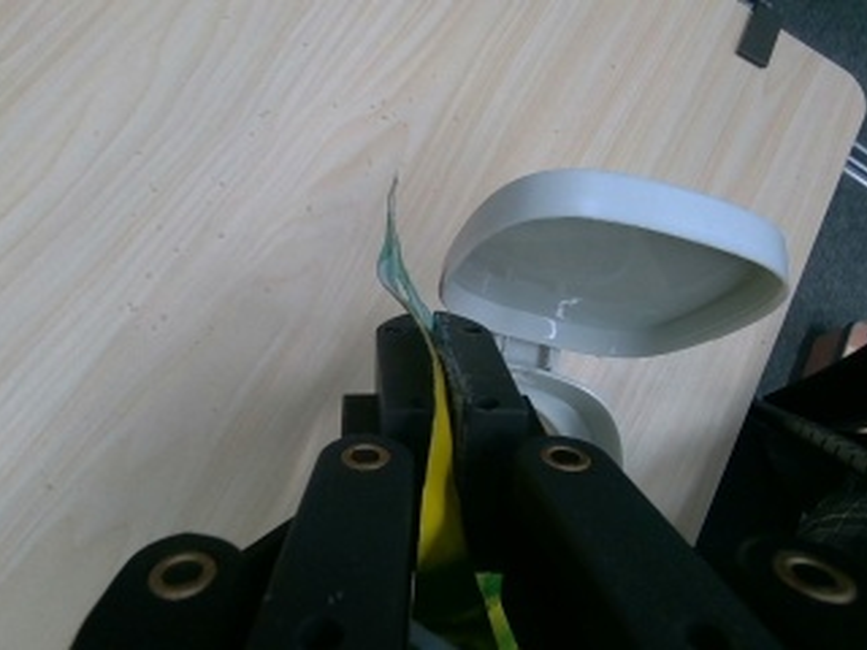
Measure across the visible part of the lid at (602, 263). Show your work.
True size ≈ 7.3 cm
Opposite edges: (460, 238), (783, 295)
Apparent size = √((783 − 460)² + (295 − 238)²) = 328 px
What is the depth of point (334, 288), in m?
0.290
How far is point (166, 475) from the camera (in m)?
0.258
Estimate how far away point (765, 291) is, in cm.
13.5
